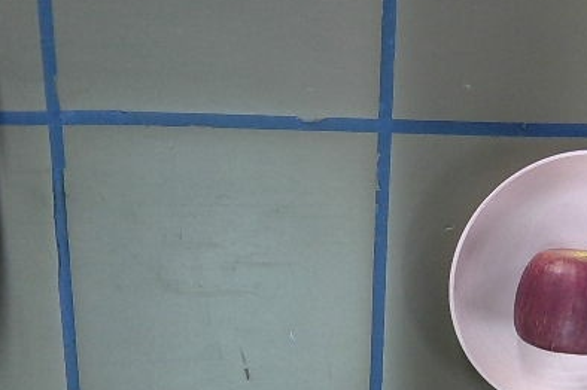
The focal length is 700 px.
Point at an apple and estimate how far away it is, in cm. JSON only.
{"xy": [572, 291], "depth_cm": 45.3}
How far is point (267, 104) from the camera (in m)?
0.492
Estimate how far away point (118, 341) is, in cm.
53.2
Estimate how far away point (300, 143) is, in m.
0.498
